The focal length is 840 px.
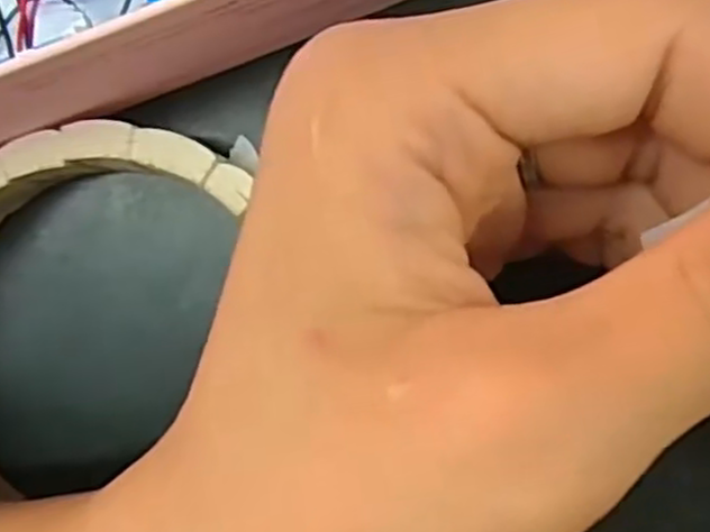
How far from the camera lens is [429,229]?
0.093 metres

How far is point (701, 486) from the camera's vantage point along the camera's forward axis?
17.7 centimetres

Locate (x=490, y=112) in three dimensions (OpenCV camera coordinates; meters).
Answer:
(0.015, -0.017, 0.093)

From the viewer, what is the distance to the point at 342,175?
0.090 metres

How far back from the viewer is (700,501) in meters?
0.177

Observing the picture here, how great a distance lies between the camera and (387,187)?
3.55 inches

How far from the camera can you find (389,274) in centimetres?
8.9

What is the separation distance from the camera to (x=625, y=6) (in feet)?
0.304

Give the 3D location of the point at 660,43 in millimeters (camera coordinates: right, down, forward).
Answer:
(34, -25, 93)

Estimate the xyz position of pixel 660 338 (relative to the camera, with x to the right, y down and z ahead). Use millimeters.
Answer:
(29, 7, 80)

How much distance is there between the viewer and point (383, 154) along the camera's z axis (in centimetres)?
9.0

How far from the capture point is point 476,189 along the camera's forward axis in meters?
0.098
